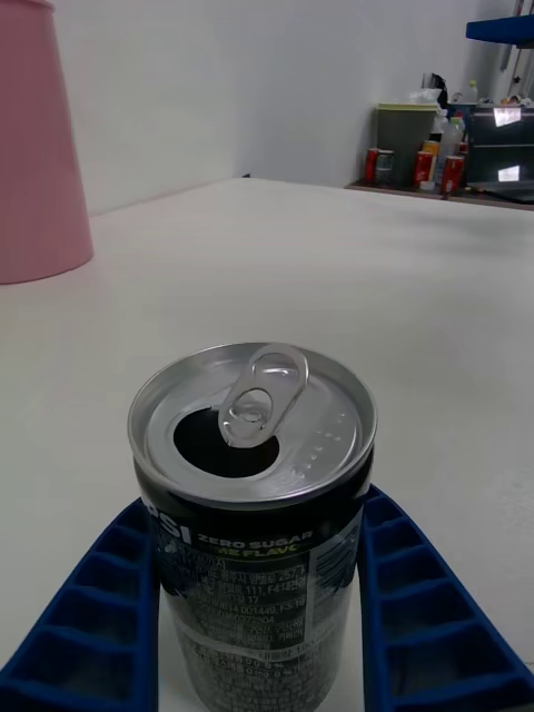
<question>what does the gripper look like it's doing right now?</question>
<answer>gripping an opened drink can</answer>
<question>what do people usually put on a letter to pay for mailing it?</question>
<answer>a postage stamp</answer>
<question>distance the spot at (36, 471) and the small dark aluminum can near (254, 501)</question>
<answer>17.1 centimeters</answer>
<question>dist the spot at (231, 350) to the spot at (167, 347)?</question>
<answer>19.8 centimeters</answer>
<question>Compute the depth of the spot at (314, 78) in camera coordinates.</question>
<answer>104.5 centimeters</answer>
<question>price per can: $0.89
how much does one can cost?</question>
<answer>one can costs $0.89.</answer>
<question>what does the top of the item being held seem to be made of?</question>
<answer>it looks like shiny silver metal, probably aluminum.</answer>
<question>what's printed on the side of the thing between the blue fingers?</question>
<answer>pale lettering, including lots of small korean text</answer>
